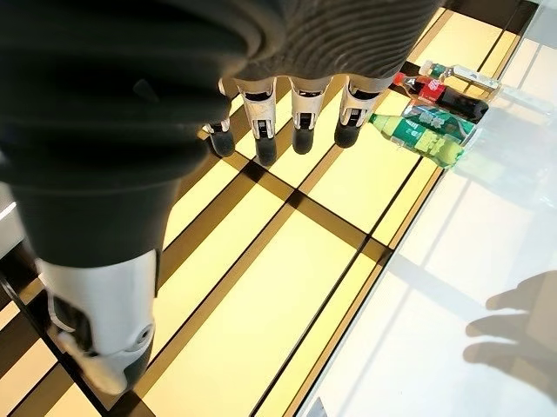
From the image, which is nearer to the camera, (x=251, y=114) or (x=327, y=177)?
(x=251, y=114)

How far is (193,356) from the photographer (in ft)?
1.787

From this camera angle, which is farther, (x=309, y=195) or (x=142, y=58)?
(x=309, y=195)

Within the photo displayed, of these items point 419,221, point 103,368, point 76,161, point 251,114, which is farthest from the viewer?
point 419,221

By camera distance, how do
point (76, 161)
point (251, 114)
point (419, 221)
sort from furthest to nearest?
point (419, 221) → point (251, 114) → point (76, 161)

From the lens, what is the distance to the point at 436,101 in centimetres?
58.3

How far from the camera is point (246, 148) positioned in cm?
72.7

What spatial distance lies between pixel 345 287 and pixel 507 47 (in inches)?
30.84

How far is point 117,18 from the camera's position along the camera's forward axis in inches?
1.62

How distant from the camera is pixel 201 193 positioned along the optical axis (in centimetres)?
69.7

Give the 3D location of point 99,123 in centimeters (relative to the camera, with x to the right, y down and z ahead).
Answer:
(-2.6, -1.5, 4.4)

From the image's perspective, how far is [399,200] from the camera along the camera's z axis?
61.0 centimetres

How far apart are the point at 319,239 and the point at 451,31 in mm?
720

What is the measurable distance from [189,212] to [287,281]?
0.296 meters

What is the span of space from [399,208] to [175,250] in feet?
1.692

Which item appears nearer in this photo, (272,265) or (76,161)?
(76,161)

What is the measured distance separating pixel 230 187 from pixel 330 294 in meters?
0.349

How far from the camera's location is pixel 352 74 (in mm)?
92

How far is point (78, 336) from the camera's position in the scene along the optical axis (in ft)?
0.209

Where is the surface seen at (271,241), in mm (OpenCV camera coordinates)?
(11, 47, 624)

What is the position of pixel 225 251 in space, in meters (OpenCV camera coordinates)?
(-0.092, 0.069, 0.626)

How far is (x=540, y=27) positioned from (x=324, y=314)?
0.799 meters

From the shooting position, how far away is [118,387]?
0.082 metres
